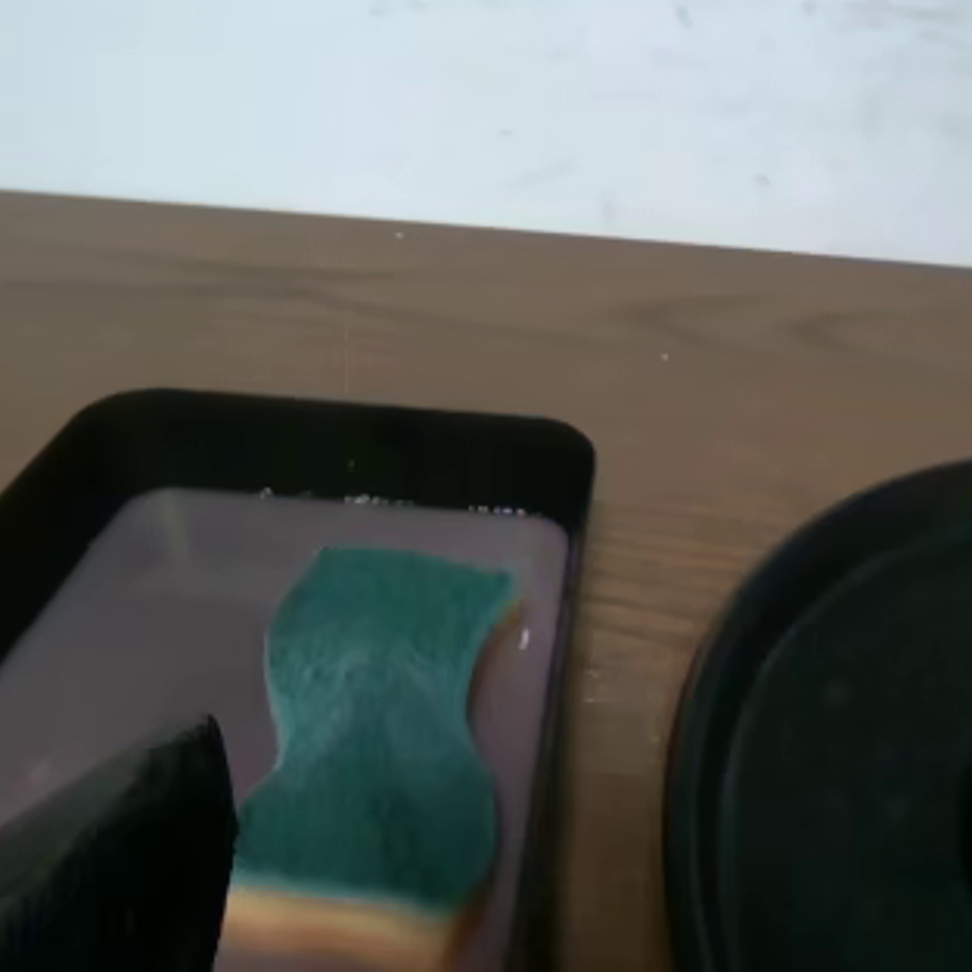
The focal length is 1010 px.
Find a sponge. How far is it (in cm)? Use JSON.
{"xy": [367, 815], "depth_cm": 24.0}
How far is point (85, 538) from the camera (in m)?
0.359
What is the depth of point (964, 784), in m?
0.287
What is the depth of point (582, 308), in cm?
53.4
